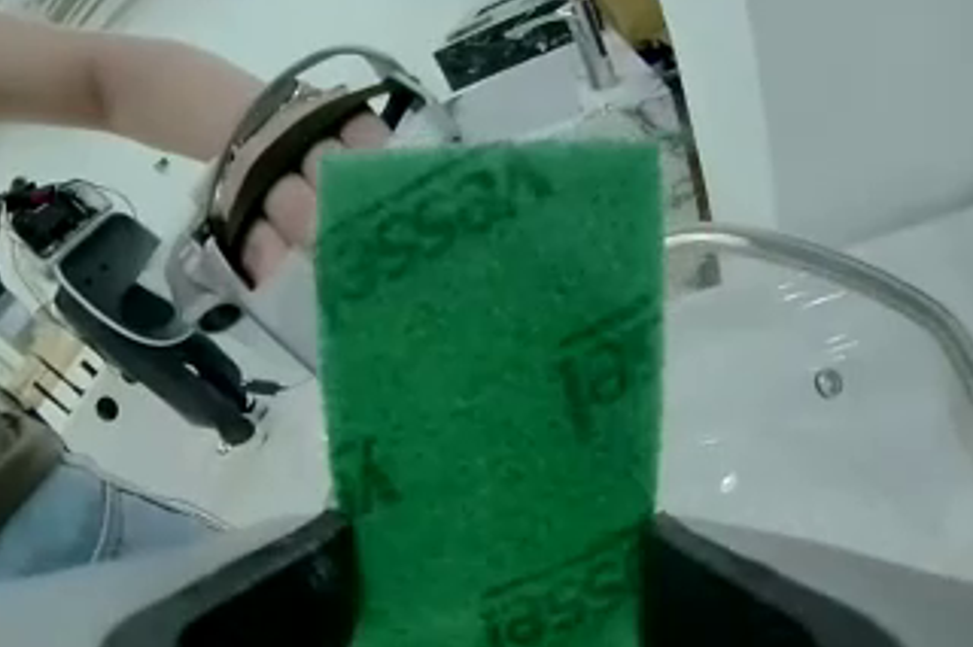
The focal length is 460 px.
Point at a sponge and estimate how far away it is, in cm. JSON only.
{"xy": [491, 284], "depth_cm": 7.9}
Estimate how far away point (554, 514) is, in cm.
8.0
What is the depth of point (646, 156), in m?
0.076
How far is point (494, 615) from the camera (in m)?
0.080
